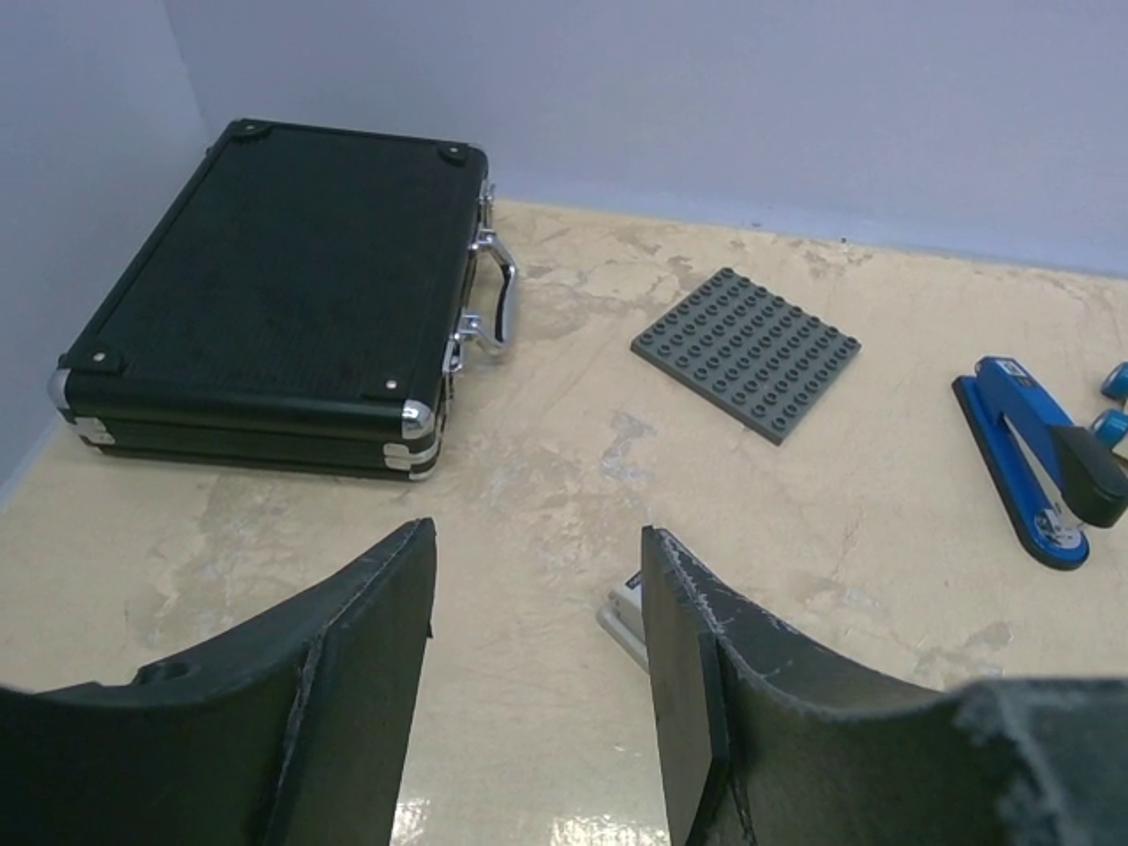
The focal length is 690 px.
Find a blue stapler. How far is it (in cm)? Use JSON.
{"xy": [1060, 480], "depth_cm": 40.6}
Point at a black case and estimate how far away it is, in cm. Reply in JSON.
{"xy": [288, 325], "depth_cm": 40.2}
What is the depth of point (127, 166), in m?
0.509
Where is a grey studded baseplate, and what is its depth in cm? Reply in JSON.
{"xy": [734, 342], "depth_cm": 50.5}
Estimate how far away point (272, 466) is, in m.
0.404
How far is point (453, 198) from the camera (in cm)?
49.9
